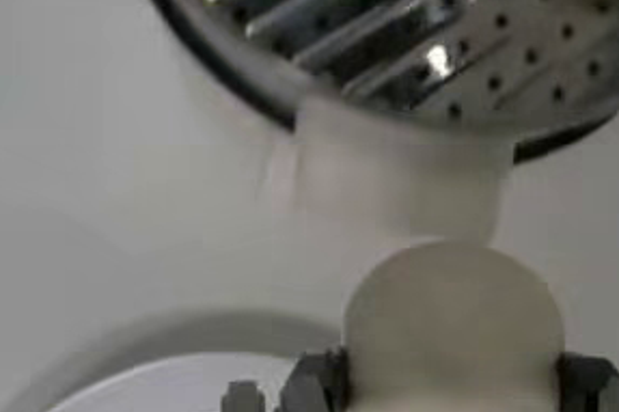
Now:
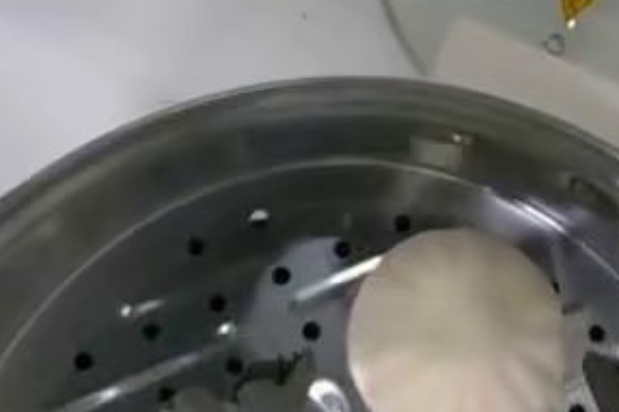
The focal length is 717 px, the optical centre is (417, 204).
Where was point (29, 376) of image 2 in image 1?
out of view
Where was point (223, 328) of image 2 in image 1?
out of view
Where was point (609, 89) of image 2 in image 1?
out of view
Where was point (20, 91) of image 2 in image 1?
out of view
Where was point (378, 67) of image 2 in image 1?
out of view
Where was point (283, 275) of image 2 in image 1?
out of view
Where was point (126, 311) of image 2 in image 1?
out of view
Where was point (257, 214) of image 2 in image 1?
out of view
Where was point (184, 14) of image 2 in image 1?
out of view
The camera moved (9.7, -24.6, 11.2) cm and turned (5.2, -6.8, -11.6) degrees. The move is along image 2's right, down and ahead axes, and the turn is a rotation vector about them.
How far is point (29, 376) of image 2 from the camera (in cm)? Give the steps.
Match in image 1: out of view, so can't triangulate
Depth ≈ 23.8 cm
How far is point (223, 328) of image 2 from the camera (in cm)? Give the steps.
Match in image 1: out of view, so can't triangulate
Depth ≈ 25.5 cm
